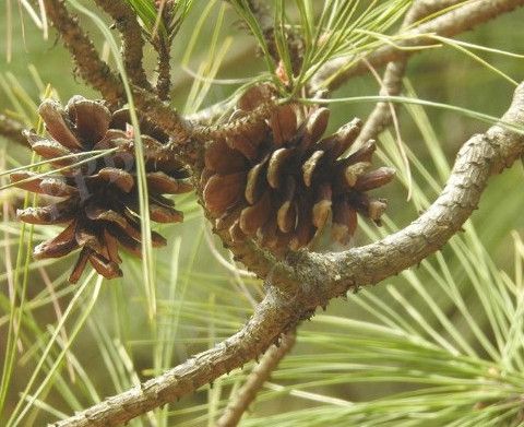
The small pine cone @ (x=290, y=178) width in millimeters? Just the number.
42
